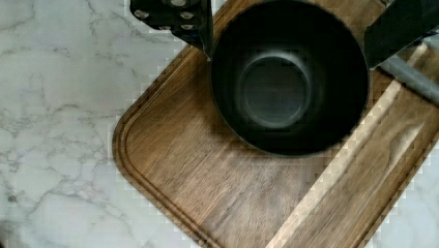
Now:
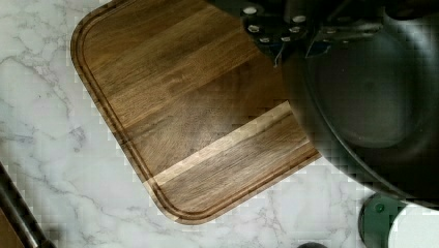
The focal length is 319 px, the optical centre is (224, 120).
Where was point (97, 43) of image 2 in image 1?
[141, 144]
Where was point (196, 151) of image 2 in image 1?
[283, 222]
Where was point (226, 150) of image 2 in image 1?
[314, 208]
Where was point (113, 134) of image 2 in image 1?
[190, 237]
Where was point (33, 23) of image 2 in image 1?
[62, 146]
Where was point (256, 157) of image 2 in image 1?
[348, 204]
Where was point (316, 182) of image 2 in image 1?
[415, 207]
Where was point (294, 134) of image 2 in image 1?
[376, 165]
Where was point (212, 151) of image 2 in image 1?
[300, 215]
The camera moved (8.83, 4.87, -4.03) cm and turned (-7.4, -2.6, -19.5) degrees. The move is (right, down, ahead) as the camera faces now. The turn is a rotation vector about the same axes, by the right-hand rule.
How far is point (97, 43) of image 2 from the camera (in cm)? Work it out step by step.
Same point in image 1: (141, 144)
Lens distortion: small
Without the rotation = (141, 144) rotated by (7.4, 2.6, 19.5) degrees = (159, 77)
Shift in x = 159 − 97 = 62 px
Pixels from centre = 159 − 224 = -65 px
Depth = (focal length × move right − pixels from centre × move ahead) / shift = (319 × 8.83 − (-65) × (-4.03)) / 62 = (2816.77 − 261.95) / 62 = 2554.82 / 62 = 41.2 cm
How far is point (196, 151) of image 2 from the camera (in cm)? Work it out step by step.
Same point in image 1: (283, 222)
Lens distortion: small
Without the rotation = (283, 222) rotated by (7.4, 2.6, 19.5) degrees = (266, 195)
Shift in x = 266 − 196 = 70 px
Pixels from centre = 266 − 224 = 42 px
Depth = (focal length × move right − pixels from centre × move ahead) / shift = (319 × 8.83 − 42 × (-4.03)) / 70 = (2816.77 − (-169.26)) / 70 = 2986.03 / 70 = 42.7 cm
